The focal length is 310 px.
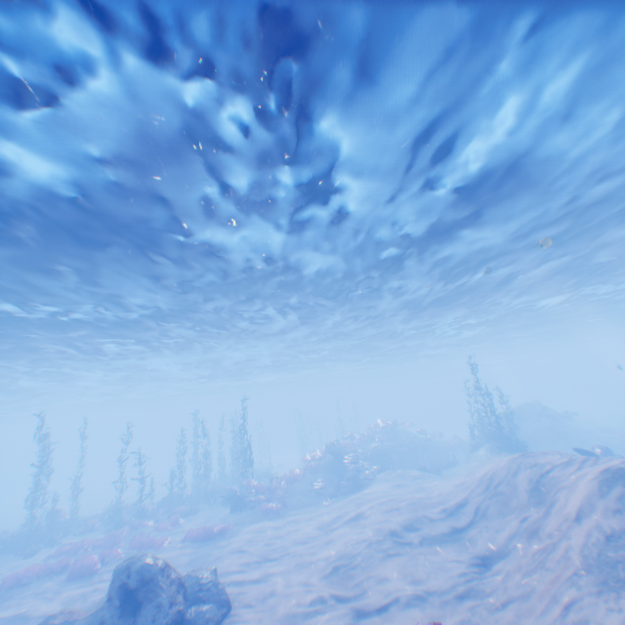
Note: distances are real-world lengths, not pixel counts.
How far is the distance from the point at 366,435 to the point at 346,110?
3233 centimetres

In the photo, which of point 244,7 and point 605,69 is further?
point 605,69

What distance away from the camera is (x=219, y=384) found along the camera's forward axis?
159ft

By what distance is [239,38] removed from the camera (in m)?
6.12

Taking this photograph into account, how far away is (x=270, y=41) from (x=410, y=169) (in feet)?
18.4

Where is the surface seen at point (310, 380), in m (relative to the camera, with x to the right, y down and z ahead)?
(-0.46, 12.74, 58.66)

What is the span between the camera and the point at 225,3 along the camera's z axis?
5.59m

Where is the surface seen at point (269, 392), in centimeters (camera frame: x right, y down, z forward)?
(-959, 1756, 6894)

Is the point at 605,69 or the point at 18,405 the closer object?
the point at 605,69

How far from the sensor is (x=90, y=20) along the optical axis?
5.58 metres

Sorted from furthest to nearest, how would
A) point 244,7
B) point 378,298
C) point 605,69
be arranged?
point 378,298 > point 605,69 > point 244,7

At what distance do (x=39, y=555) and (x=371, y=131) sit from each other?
2875 cm

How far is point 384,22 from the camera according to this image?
6184mm

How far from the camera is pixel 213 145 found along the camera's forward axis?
8320 millimetres

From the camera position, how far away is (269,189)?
1013 cm

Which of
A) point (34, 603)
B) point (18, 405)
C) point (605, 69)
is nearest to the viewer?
point (605, 69)

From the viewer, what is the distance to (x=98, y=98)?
6.82 meters

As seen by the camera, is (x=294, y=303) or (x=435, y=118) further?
(x=294, y=303)

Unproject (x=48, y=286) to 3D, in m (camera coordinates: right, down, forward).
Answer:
(-11.91, -1.17, 14.09)

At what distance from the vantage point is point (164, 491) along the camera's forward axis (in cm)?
3638

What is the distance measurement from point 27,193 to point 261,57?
25.7ft

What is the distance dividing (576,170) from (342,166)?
8.72m

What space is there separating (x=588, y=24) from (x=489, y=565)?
1419 centimetres
